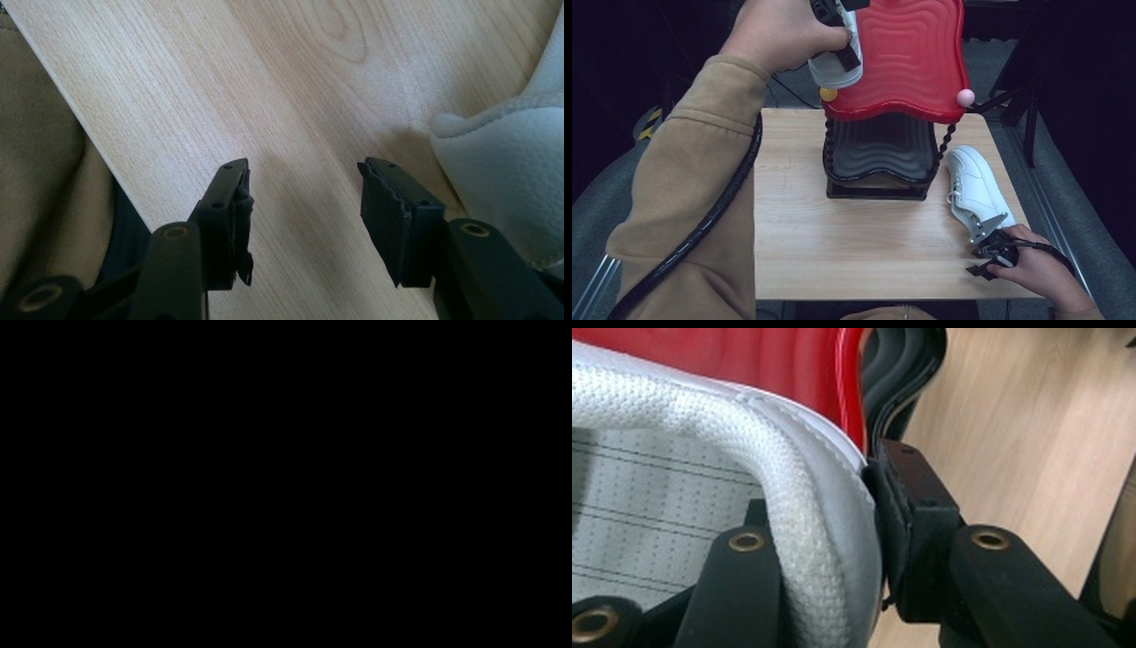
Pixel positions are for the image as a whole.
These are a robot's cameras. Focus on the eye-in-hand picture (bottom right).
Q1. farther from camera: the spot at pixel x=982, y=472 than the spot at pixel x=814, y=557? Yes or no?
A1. Yes

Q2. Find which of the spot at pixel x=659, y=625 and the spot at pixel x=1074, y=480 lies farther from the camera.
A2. spot at pixel x=1074, y=480

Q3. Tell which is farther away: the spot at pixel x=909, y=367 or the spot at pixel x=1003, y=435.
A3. spot at pixel x=1003, y=435

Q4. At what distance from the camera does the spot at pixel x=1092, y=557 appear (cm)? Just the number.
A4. 49.9

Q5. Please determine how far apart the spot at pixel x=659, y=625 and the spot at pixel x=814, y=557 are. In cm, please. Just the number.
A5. 2.8

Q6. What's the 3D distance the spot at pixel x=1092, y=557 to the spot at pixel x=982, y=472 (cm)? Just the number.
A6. 15.2

